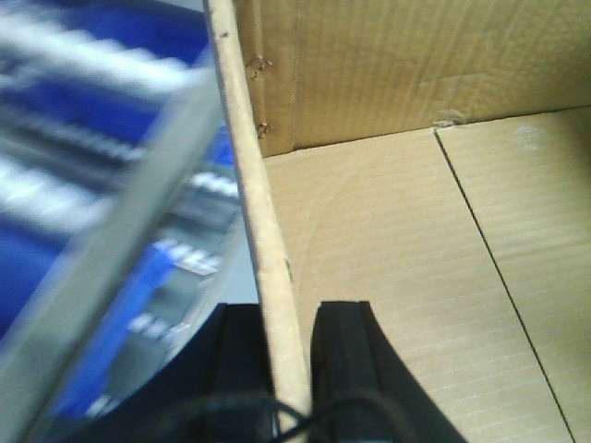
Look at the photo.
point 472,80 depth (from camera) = 12.0in
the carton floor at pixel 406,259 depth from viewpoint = 11.5in
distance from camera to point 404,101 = 12.1in
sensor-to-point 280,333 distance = 3.3in
